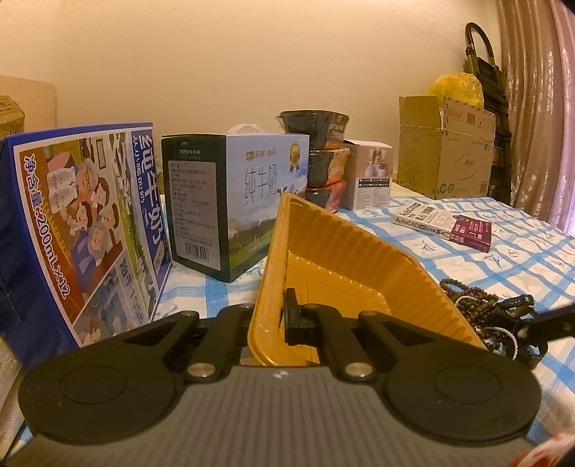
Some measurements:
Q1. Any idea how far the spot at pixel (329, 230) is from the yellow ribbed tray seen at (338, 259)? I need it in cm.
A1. The distance is about 4.1 cm.

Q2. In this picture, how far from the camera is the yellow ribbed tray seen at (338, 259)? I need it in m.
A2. It's 0.333 m away.

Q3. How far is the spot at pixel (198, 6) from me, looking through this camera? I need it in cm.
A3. It's 84.8 cm away.

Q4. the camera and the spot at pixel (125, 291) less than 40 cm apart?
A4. Yes

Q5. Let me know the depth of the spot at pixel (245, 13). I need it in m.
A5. Roughly 0.915 m.

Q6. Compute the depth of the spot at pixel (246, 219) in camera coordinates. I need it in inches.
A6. Estimated at 14.5 in.

